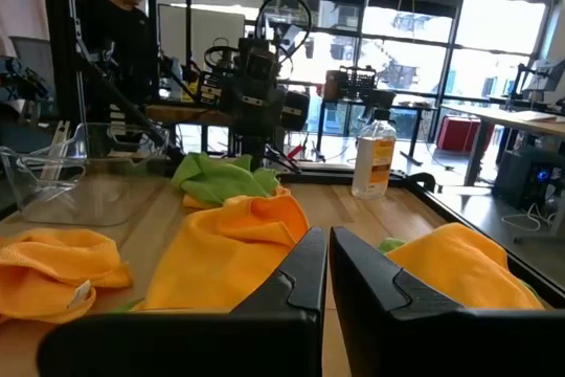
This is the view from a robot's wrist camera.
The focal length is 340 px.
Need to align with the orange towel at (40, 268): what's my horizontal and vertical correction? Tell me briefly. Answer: 261 mm left and 130 mm down, roughly.
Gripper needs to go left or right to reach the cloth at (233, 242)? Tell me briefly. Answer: The answer is left.
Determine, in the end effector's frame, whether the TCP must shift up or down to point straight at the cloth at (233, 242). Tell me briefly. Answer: Move the gripper down.
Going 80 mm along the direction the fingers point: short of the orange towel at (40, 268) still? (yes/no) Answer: Yes.
